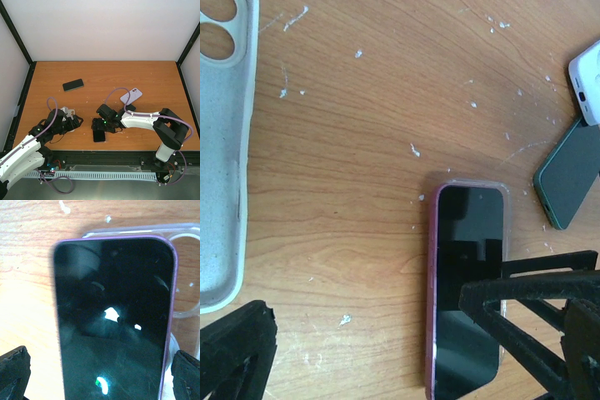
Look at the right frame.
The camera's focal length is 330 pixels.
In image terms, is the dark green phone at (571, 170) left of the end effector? No
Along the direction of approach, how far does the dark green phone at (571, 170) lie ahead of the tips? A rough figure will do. It's 0.25m.
